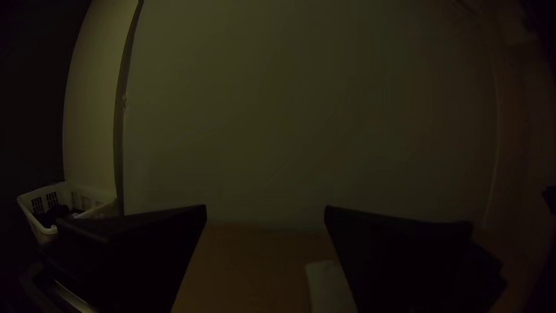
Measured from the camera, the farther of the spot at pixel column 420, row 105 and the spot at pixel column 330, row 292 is the spot at pixel column 420, row 105.
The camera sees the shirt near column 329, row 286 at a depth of 31.0 cm.
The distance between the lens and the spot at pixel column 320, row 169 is 58.9 cm.
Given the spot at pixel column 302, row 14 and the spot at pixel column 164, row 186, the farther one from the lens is the spot at pixel column 164, row 186.
